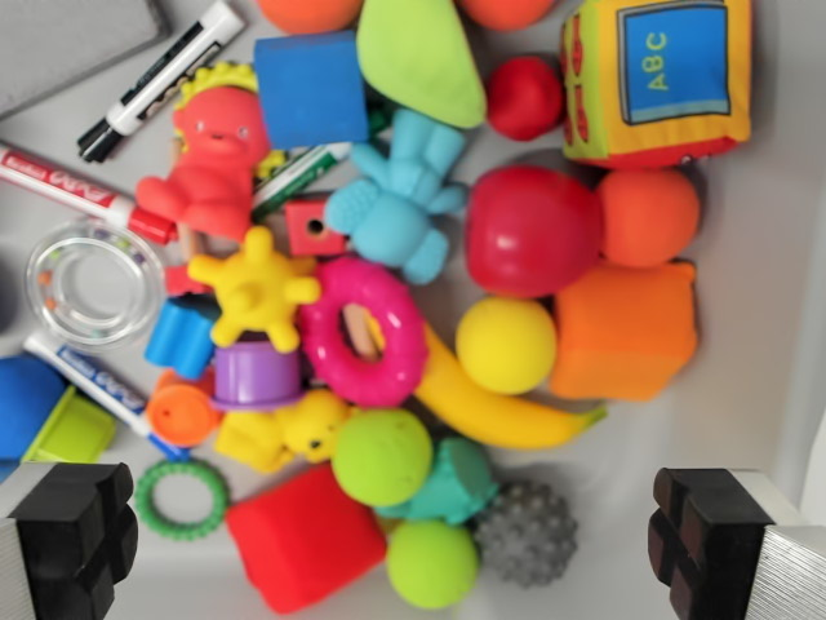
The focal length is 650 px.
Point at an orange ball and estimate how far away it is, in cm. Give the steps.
Pixel: (647, 216)
Edge pixels: (603, 220), (699, 216)
Apparent size = √((699 - 603)² + (220 - 216)²) = 96 px
Real size ≈ 5.5 cm
Distance = focal length × real size / apparent size = 650 × 5.5 / 96 = 37.2 cm
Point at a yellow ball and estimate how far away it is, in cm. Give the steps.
Pixel: (506, 345)
Edge pixels: (456, 346), (555, 346)
Apparent size = 555 - 456 = 99 px
Real size ≈ 5.9 cm
Distance = focal length × real size / apparent size = 650 × 5.9 / 99 = 38.7 cm
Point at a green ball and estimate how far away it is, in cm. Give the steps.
Pixel: (433, 562)
Edge pixels: (386, 564), (476, 564)
Apparent size = 476 - 386 = 90 px
Real size ≈ 5.9 cm
Distance = focal length × real size / apparent size = 650 × 5.9 / 90 = 42.6 cm
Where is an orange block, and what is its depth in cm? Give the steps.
Pixel: (626, 330)
Edge pixels: (558, 331), (696, 331)
Apparent size = 696 - 558 = 138 px
Real size ≈ 8.2 cm
Distance = focal length × real size / apparent size = 650 × 8.2 / 138 = 38.6 cm
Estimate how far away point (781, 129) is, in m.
0.329
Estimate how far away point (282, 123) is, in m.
0.330
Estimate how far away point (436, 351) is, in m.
0.404
